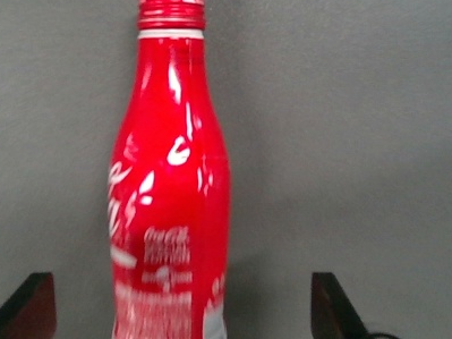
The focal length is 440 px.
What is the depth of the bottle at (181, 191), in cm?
17.1
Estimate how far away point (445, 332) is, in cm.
22.2
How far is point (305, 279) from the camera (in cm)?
21.8
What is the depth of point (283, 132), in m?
0.210
